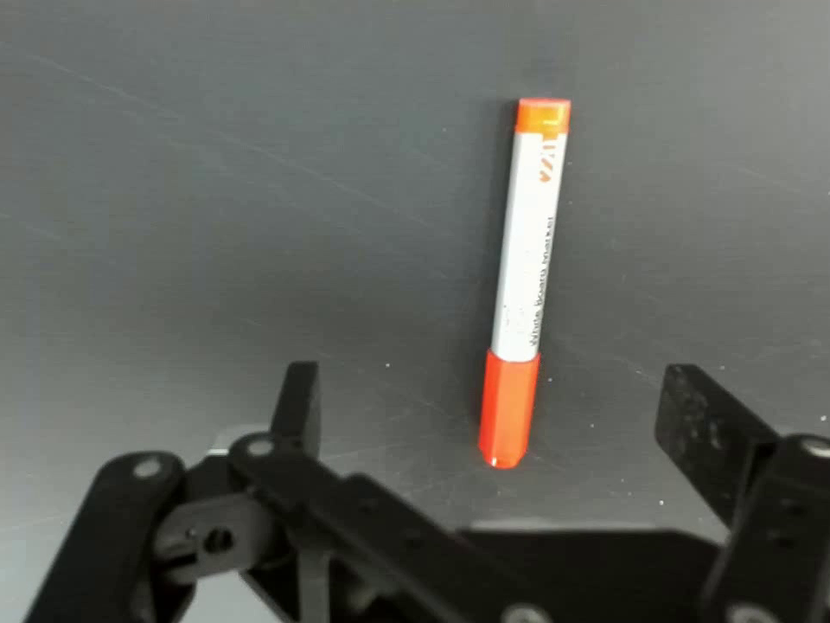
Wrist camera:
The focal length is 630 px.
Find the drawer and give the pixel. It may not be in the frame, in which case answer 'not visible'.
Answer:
not visible
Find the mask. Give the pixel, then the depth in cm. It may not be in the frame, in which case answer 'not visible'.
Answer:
not visible
